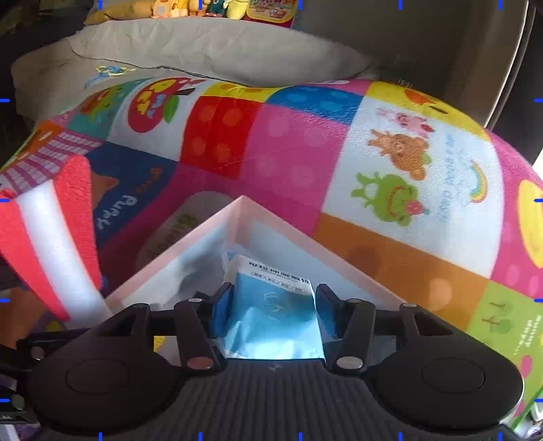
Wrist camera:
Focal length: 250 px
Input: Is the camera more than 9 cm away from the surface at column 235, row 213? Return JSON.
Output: {"value": true}
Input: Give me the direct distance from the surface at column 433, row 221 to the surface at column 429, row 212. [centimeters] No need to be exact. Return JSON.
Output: {"value_cm": 1}
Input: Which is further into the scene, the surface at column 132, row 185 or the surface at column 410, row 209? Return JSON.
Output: {"value": "surface at column 132, row 185"}
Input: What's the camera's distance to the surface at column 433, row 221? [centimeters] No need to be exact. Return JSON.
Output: {"value_cm": 21}
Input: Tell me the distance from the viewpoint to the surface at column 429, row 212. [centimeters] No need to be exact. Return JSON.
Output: {"value_cm": 21}
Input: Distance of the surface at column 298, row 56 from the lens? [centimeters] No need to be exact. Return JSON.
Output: {"value_cm": 71}
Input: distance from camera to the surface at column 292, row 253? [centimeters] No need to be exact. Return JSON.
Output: {"value_cm": 22}
